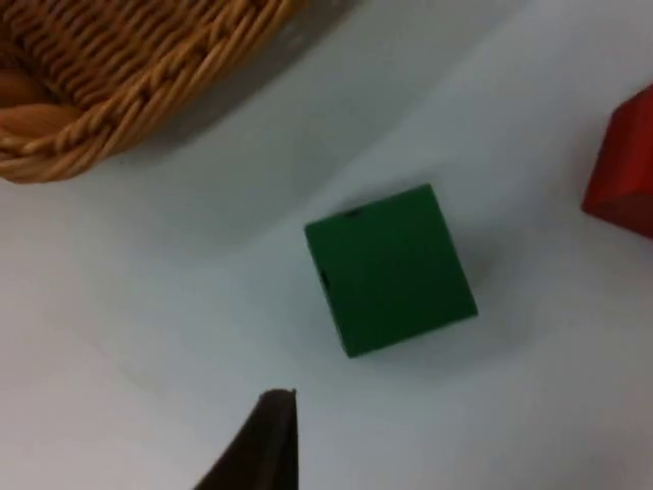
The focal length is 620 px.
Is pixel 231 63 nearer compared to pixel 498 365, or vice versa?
pixel 231 63

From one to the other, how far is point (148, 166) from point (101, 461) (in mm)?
125

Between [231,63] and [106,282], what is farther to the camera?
[106,282]

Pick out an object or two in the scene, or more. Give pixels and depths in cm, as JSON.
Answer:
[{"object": "green cube", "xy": [392, 270], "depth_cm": 22.1}]

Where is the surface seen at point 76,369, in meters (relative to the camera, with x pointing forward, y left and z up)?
(0.261, 0.104, -0.044)

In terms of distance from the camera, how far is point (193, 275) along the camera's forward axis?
0.873ft

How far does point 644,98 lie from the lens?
245 mm

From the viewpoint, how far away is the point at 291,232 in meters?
0.269

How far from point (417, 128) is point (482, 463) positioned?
0.146 metres

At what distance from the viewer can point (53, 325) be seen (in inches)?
10.33

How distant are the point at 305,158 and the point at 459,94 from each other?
0.244ft

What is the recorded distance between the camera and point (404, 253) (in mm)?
221

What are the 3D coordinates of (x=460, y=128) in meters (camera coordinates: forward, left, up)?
(0.276, -0.060, 0.060)

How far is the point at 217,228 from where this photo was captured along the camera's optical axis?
268mm

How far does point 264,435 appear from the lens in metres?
0.095

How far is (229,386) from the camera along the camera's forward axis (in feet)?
0.858

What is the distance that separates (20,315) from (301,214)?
12.5cm
